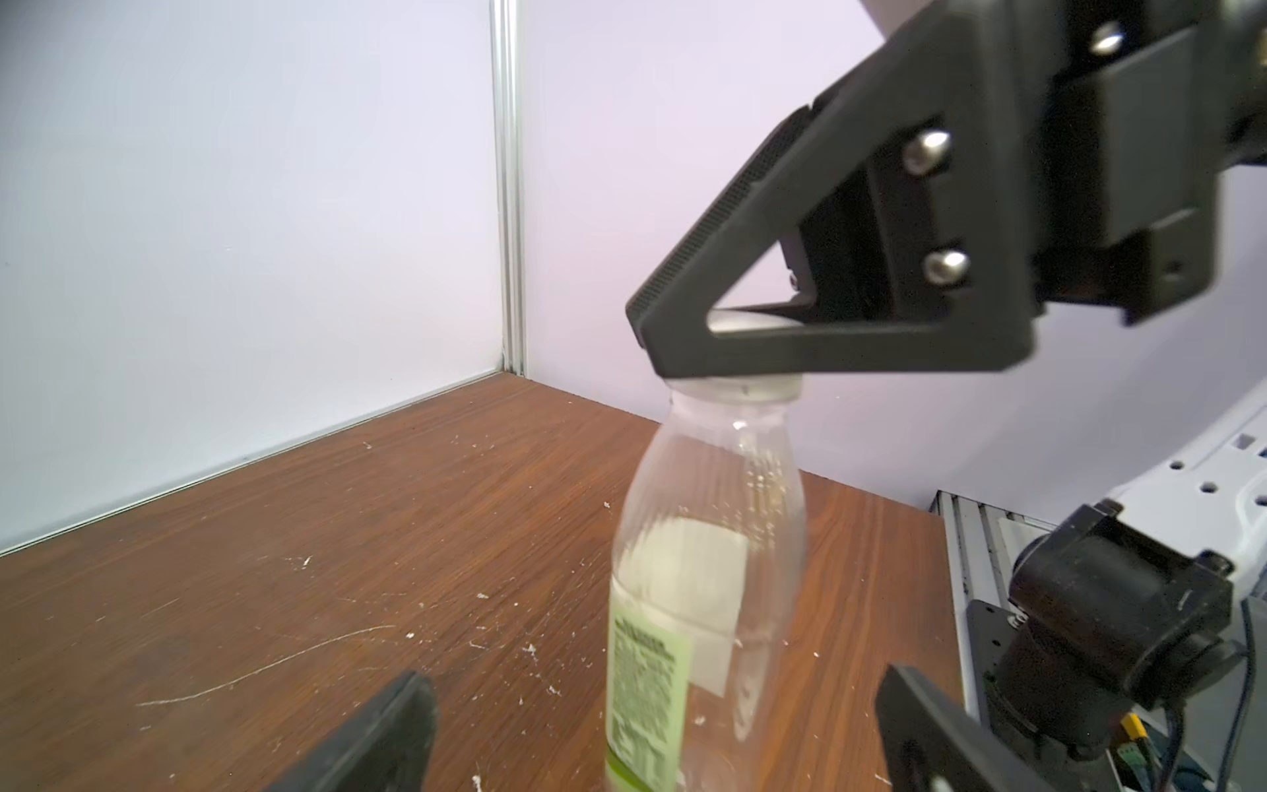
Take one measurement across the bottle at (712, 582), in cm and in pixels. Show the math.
Actual span ≈ 6.0 cm
Edges: (612, 577), (799, 588)
Span in pixels = √((799 − 612)² + (588 − 577)²) = 187 px
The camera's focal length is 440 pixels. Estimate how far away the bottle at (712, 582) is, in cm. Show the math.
Distance = focal length × actual span / span in pixels = 440 × 6.0 / 187 = 14.1 cm
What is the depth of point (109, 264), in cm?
38.5
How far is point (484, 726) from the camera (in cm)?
28.0
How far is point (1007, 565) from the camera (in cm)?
46.3
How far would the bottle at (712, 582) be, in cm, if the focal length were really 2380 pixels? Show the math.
Distance = focal length × actual span / span in pixels = 2380 × 6.0 / 187 = 76.4 cm
